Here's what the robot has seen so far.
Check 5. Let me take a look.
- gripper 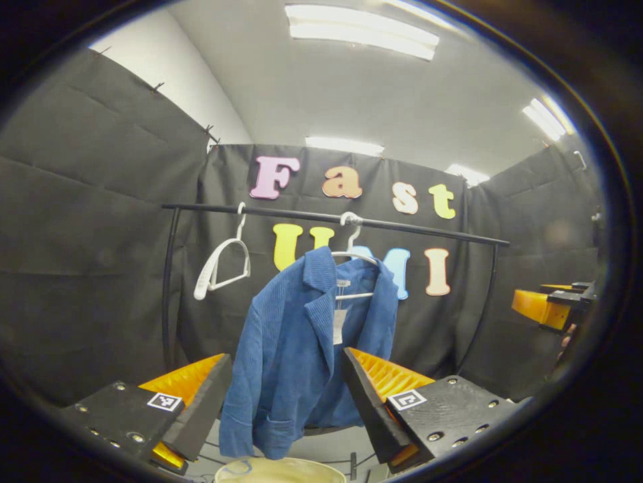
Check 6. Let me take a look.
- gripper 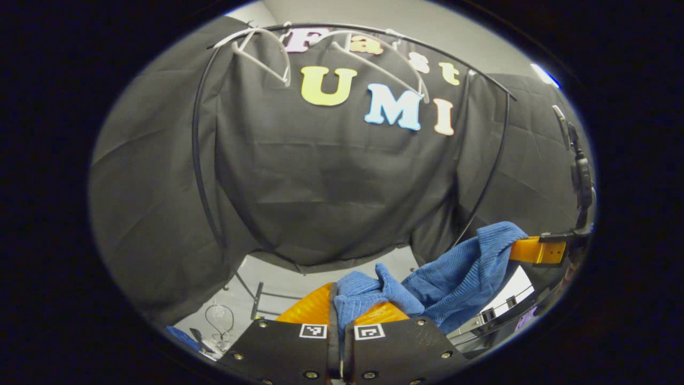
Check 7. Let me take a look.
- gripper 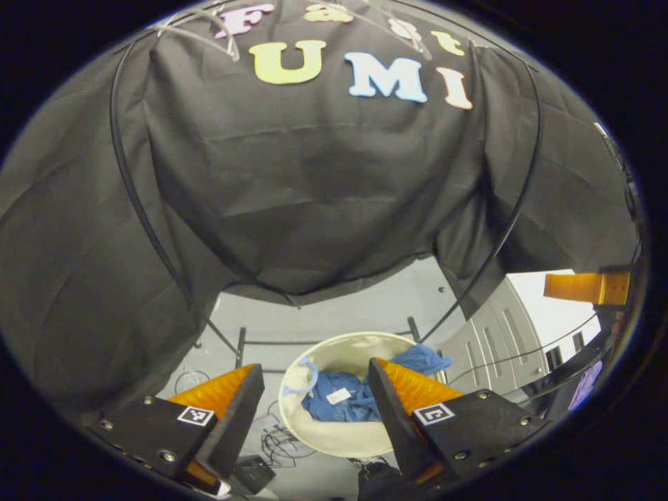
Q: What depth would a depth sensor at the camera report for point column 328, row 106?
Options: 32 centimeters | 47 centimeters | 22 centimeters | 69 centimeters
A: 69 centimeters
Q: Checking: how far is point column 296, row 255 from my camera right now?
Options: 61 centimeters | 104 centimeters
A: 104 centimeters
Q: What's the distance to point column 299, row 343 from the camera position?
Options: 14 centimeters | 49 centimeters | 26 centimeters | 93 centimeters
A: 93 centimeters
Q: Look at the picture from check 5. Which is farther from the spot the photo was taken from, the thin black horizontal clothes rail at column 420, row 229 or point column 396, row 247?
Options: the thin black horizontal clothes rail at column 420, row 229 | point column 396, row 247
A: point column 396, row 247
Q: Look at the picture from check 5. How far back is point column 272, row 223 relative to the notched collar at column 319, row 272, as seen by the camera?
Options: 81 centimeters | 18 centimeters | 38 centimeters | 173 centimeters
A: 81 centimeters
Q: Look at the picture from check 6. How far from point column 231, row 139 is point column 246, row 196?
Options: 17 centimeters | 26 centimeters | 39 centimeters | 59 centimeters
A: 39 centimeters
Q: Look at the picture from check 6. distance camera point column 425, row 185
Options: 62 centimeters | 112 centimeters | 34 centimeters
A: 112 centimeters
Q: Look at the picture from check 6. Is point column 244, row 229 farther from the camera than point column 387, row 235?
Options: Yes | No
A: No
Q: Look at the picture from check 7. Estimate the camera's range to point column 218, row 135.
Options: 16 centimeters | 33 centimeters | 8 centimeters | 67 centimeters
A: 67 centimeters
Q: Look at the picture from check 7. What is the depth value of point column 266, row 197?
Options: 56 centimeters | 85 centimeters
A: 85 centimeters
